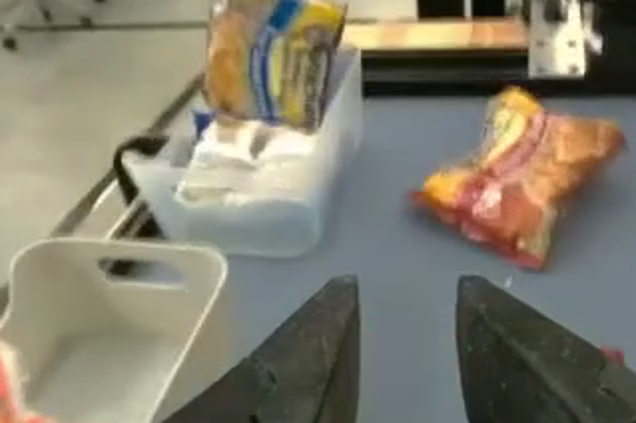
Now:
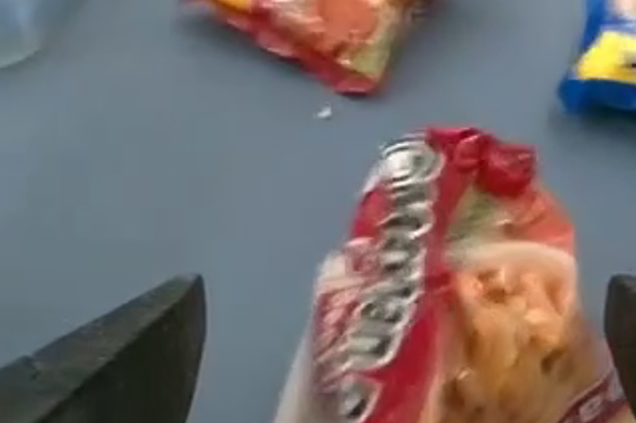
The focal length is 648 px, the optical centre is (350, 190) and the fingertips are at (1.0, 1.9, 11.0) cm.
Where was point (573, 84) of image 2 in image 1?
out of view
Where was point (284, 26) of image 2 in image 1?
[477, 221]
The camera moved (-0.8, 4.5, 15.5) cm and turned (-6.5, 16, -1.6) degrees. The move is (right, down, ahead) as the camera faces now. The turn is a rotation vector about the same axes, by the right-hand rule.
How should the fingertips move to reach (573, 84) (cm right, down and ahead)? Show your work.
In image 1: out of view, so can't triangulate
Depth by eye: about 27.2 cm
Right of the camera = (x - centre x) * depth / focal length = (573 - 350) * 27.2 / 648 = 9.4 cm
Down from the camera = (y - centre y) * depth / focal length = (84 - 190) * 27.2 / 648 = -4.4 cm
Offset = (right, down, depth) - fingertips = (9.4, -4.4, 27.2) - (1.0, 1.9, 11.0) = (8.4, -6.3, 16.2) cm
Is that point where the fingertips would close? no
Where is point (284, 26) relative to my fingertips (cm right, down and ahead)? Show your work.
In image 1: (477, 221)
Lens distortion: small
With the camera's turn undone = (477, 221) rotated by (6.5, -16, 1.6) degrees = (294, 148)
Parallax in y = 148 - 26 = 122 px
Pixels from centre = 148 - 190 = -42 px
Depth = (focal length * move down - pixels from centre * move ahead) / parallax = (648 * 4.5 - (-42) * 15.5) / 122 = (2916 - (-651)) / 122 = 3567 / 122 = 29.2 cm
Right of the camera = (x - centre x) * depth / focal length = (284 - 350) * 29.2 / 648 = -3.0 cm
Down from the camera = (y - centre y) * depth / focal length = (26 - 190) * 29.2 / 648 = -7.4 cm
Offset = (right, down, depth) - fingertips = (-3.0, -7.4, 29.2) - (1.0, 1.9, 11.0) = (-4.0, -9.3, 18.2) cm
Is that point where the fingertips would close? no
